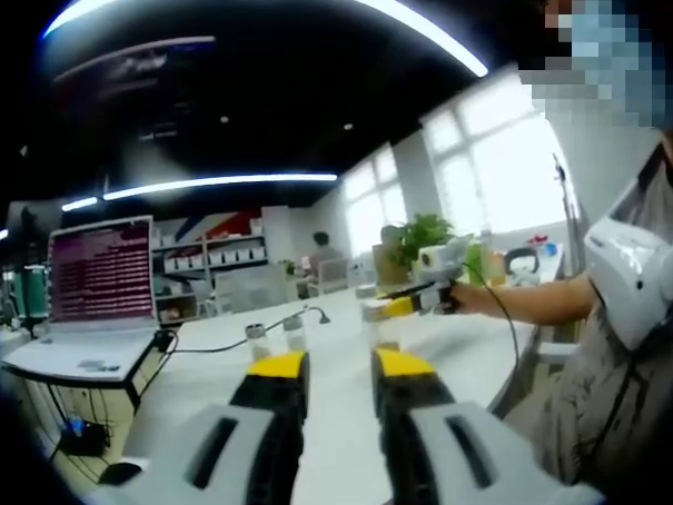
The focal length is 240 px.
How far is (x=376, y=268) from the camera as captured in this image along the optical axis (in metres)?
1.400

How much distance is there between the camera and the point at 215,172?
3.557 m

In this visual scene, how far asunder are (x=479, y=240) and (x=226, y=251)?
496.0 centimetres

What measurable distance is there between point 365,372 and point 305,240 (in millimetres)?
5326

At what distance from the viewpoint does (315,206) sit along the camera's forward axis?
19.202ft

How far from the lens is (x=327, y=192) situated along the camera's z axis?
530.7cm

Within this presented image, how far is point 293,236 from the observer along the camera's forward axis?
18.096 feet

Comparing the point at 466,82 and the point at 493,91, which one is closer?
the point at 493,91

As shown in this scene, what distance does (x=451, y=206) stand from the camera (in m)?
2.667

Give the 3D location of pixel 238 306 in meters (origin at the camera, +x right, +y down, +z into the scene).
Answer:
(-0.742, 0.409, 1.621)

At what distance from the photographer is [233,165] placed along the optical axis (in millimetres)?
3526

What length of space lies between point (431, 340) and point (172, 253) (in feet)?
17.980

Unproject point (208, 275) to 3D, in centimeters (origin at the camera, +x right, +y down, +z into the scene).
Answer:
(-273.8, 49.4, 443.1)

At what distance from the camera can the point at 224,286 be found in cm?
233.0

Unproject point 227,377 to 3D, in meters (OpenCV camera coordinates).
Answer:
(-0.226, 0.259, 0.393)

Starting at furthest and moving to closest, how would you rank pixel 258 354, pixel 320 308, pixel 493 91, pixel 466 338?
1. pixel 493 91
2. pixel 320 308
3. pixel 258 354
4. pixel 466 338

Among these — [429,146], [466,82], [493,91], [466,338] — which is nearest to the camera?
[466,338]

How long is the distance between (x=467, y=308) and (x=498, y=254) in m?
0.532

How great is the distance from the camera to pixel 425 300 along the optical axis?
1.133 feet

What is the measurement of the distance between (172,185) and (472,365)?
4085 mm

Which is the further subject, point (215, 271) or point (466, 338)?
point (215, 271)

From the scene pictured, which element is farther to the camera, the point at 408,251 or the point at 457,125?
the point at 457,125

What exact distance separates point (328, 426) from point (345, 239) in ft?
15.588
